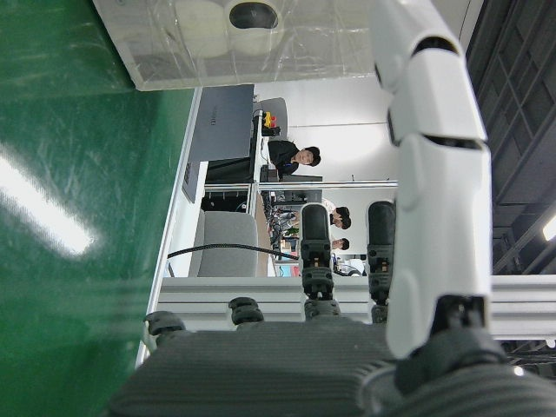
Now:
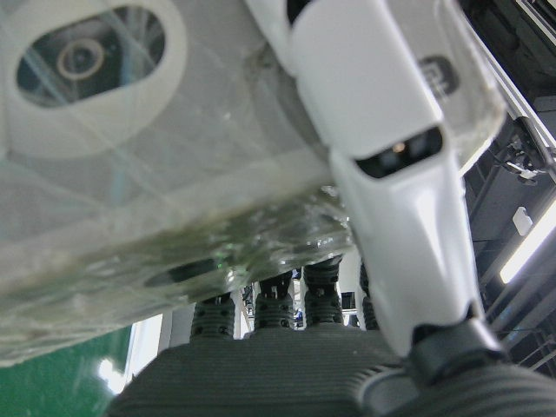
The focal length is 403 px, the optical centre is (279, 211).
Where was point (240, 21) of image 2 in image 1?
out of view
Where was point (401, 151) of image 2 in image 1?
moved
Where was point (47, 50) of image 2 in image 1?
out of view
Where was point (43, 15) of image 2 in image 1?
out of view
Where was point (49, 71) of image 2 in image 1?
out of view
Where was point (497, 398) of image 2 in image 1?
on the gripper
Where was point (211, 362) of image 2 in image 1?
on the gripper
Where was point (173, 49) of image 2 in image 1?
out of view
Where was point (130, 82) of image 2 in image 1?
out of view
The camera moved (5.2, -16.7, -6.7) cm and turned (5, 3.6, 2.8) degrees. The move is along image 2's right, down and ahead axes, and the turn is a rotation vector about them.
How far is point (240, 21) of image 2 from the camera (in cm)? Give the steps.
Match in image 1: out of view, so can't triangulate
Depth ≈ 8.3 cm
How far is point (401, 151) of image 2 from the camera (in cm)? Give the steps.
Match in image 1: it moved, so can't triangulate
Depth ≈ 7.0 cm
